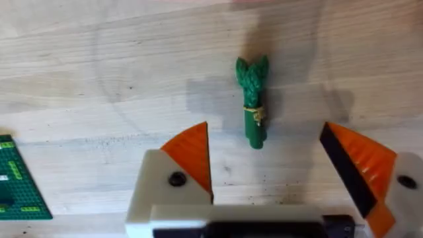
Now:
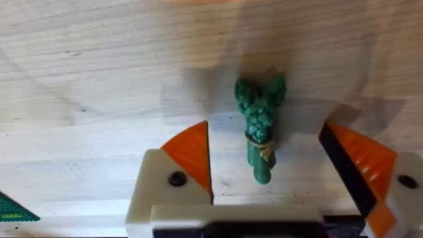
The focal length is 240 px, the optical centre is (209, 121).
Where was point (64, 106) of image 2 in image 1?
[118, 83]
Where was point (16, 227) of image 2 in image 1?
[25, 232]
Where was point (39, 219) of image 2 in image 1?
[52, 217]
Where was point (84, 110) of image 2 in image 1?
[131, 87]
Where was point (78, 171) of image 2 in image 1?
[108, 151]
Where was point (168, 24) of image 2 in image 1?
[198, 23]
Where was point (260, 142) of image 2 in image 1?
[253, 107]
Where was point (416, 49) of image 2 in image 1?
[347, 42]
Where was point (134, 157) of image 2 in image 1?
[157, 136]
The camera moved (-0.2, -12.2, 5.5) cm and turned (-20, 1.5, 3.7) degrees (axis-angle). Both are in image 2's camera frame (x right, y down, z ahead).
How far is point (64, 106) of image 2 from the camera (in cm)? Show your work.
Match in image 1: (118, 83)
Lens distortion: small
With the camera's turn undone = (118, 83) rotated by (20, -1.5, -3.7) degrees = (93, -6)
Parallax in y = -6 - 106 = -112 px
Pixels from centre = -6 - 121 = -127 px
Depth = (focal length × move down - pixels from centre × move ahead) / parallax = (240 × (-12.2) - (-127) × 5.5) / (-112) = (-2928 - (-698.5)) / (-112) = -2229.5 / (-112) = 19.9 cm
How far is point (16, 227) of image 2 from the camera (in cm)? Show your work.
Match in image 1: (25, 232)
Lens distortion: small
With the camera's turn undone = (25, 232) rotated by (20, -1.5, -3.7) degrees = (38, 153)
Parallax in y = 153 - 227 = -74 px
Pixels from centre = 153 - 121 = 32 px
Depth = (focal length × move down - pixels from centre × move ahead) / parallax = (240 × (-12.2) - 32 × 5.5) / (-74) = (-2928 - 176) / (-74) = -3104 / (-74) = 41.9 cm
